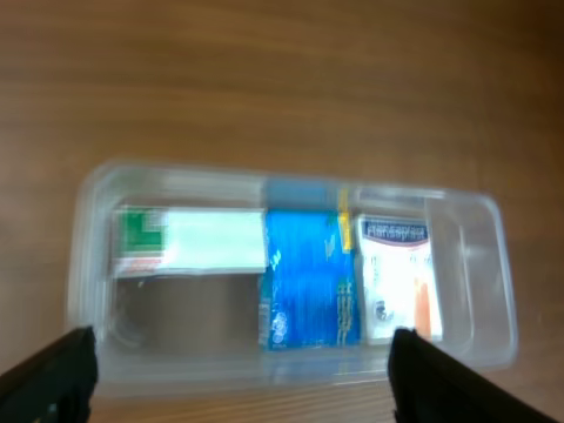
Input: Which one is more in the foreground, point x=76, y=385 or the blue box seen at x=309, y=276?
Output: Pretty sure it's point x=76, y=385.
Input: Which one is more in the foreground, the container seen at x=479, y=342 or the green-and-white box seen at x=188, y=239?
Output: Pretty sure it's the green-and-white box.
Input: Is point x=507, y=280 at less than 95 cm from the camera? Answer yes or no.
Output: Yes.
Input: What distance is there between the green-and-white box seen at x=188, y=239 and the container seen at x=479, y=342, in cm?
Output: ~32.8 cm
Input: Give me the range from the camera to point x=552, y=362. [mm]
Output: It's 450 mm away.
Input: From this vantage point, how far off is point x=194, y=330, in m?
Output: 0.310 m.
